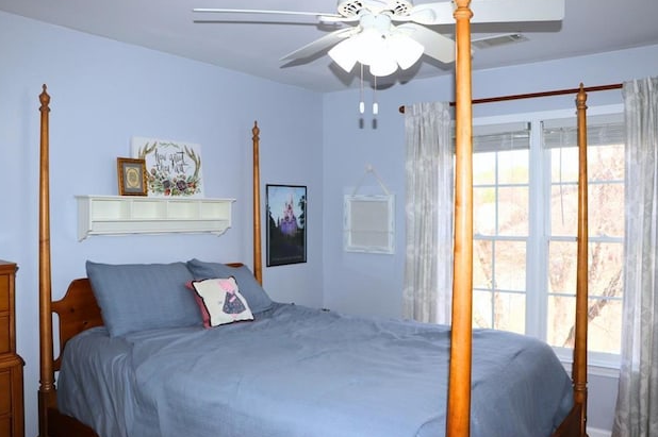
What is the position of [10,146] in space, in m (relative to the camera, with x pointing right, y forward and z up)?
(-1.74, 2.96, 0.39)

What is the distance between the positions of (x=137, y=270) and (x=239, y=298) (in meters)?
0.62

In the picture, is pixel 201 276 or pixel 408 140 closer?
pixel 201 276

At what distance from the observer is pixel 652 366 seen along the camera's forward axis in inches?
134

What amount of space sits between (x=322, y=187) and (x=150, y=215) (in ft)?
6.21

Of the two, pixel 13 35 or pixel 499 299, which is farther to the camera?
pixel 499 299

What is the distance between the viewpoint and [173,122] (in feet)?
12.3

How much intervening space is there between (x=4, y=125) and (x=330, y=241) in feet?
9.31

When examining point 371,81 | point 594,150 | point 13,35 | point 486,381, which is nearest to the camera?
point 486,381

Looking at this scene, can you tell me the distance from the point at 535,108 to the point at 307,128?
194 cm

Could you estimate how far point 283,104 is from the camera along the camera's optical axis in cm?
465

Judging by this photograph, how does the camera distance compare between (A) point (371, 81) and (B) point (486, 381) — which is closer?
(B) point (486, 381)

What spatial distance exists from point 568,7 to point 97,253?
120 inches

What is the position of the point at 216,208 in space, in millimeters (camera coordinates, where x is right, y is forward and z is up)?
(-819, 3960, 70)

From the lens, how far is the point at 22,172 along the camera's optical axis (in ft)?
9.88

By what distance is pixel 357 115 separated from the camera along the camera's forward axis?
15.9 ft

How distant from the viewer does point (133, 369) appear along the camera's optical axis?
2516 millimetres

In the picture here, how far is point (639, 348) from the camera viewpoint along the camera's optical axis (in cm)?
343

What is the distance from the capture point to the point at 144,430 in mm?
2399

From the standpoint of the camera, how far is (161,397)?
7.70 ft

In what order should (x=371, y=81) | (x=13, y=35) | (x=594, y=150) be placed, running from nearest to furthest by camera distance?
(x=13, y=35) → (x=594, y=150) → (x=371, y=81)

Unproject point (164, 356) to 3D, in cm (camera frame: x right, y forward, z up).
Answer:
(-77, 253, -64)

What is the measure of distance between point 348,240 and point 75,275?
2371 millimetres
